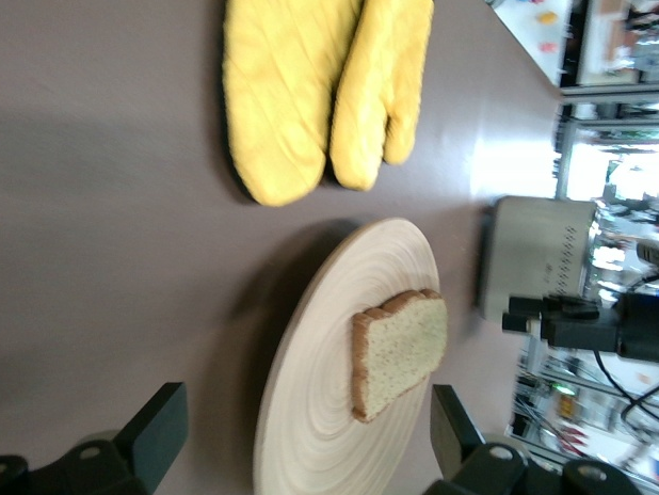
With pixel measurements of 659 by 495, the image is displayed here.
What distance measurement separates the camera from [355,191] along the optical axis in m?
0.389

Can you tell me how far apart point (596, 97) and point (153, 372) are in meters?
1.487

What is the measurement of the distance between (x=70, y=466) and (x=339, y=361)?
297 mm

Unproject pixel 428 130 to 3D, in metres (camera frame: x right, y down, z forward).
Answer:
(0.120, -0.142, 0.502)

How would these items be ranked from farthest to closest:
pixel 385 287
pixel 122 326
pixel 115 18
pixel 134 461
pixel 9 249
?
pixel 385 287
pixel 122 326
pixel 115 18
pixel 9 249
pixel 134 461

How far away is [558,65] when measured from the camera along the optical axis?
117.9 cm

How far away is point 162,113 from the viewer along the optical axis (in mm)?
221

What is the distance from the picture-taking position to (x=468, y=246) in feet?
2.310

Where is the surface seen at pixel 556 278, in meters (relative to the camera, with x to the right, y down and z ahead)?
(0.387, 0.054, 0.696)

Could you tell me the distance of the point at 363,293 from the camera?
0.391m

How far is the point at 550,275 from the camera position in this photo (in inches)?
27.60

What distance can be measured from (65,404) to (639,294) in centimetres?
56.4

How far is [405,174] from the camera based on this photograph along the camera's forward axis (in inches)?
18.51

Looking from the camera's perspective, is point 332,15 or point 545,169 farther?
point 545,169

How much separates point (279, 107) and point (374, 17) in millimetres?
115

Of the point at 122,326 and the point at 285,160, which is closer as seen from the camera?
the point at 122,326

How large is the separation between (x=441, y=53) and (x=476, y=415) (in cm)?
80.1

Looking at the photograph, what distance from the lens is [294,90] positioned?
276 millimetres

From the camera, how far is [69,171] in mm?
188

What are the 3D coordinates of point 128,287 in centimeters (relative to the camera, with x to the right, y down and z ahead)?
(-10.6, 2.1, 21.8)

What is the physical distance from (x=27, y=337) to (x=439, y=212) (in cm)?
49.1

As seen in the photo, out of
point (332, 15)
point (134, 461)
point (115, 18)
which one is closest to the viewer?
point (134, 461)

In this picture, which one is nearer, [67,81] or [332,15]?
[67,81]
